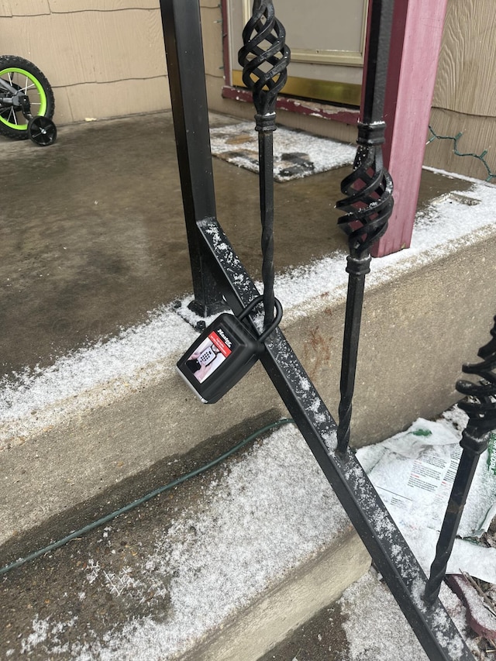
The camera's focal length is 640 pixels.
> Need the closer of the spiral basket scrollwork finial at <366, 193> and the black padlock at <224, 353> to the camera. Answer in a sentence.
Depth-wise, of the spiral basket scrollwork finial at <366, 193> and the black padlock at <224, 353>, the nearer is the spiral basket scrollwork finial.
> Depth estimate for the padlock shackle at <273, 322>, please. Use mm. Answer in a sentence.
From the viewpoint of this photo, the padlock shackle at <273, 322> is 877 millimetres away.
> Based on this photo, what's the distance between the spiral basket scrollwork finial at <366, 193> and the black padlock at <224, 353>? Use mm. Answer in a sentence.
A straight line from the spiral basket scrollwork finial at <366, 193> to the black padlock at <224, 353> would be 320 millimetres long.
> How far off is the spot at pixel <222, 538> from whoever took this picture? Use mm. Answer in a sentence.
From the lens, the spot at pixel <222, 538> is about 967 millimetres away.
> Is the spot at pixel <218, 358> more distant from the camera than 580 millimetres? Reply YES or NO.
YES
